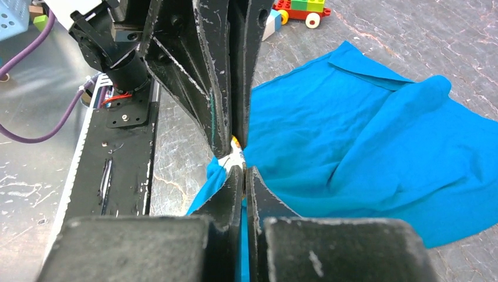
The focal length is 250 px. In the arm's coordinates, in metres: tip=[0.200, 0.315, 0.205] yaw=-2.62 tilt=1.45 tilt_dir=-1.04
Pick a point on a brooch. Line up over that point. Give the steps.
Brooch: at (236, 157)
Going straight down, the gripper lands at: (256, 238)
Error right in the picture ≈ -0.005 m
Error up in the picture ≈ 0.007 m
Picture right, in the arm's axes = (cos(yaw), sin(yaw)) = (cos(-2.62), sin(-2.62)) = (-0.867, -0.498)
Picture up, in the arm's axes = (-sin(yaw), cos(yaw)) = (0.498, -0.867)
Move = error right × picture right + error up × picture up = -0.005 × (-0.867, -0.498) + 0.007 × (0.498, -0.867) = (0.008, -0.004) m
Goal = tip + move = (0.200, 0.315) + (0.008, -0.004) = (0.208, 0.311) m
Length of the move = √(0.008² + (-0.004)²) = 0.009 m
Already lined up (within 0.02 m)? 0.009 < 0.02, so yes
